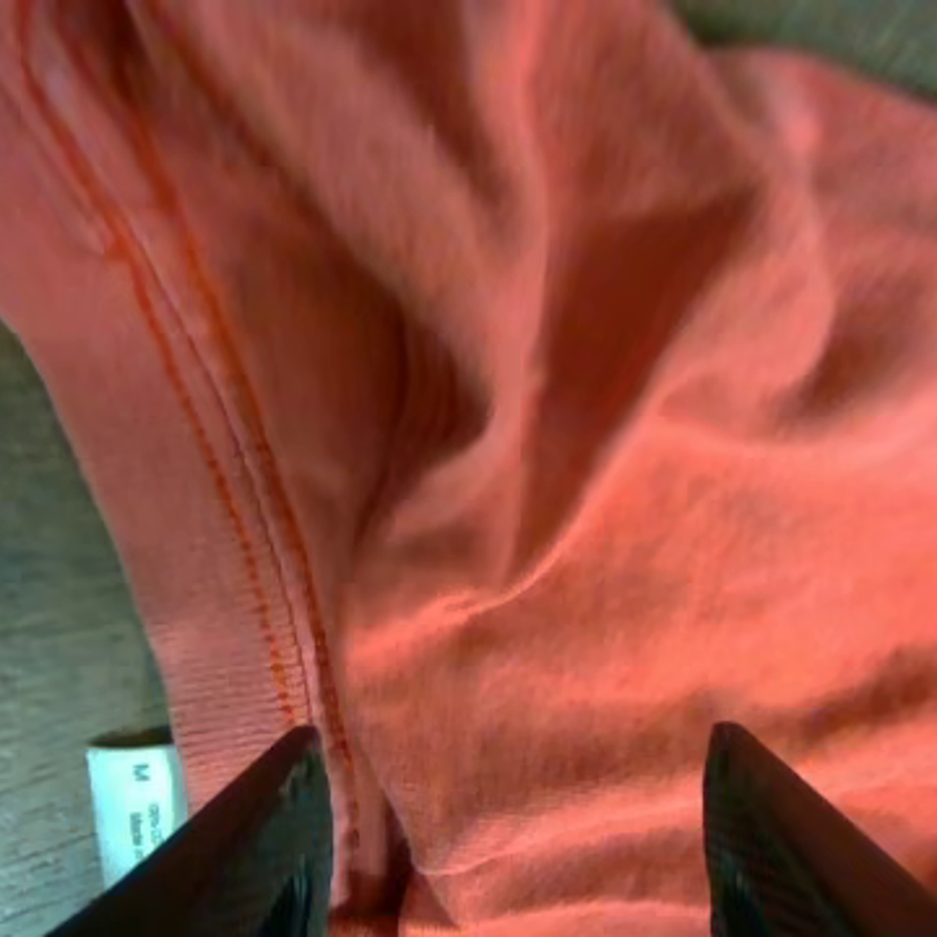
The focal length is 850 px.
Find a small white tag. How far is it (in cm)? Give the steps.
Pixel: (136, 776)
Edges: (94, 817), (184, 805)
Size in pixels = √((184 − 94)² + (817 − 805)²) = 91 px
Physical size ≈ 1.3 cm
Distance = focal length × physical size ÷ size in pixels = 850 × 1.3 ÷ 91 = 12.1 cm
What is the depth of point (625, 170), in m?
0.106
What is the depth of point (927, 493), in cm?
13.2
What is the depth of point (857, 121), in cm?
11.3
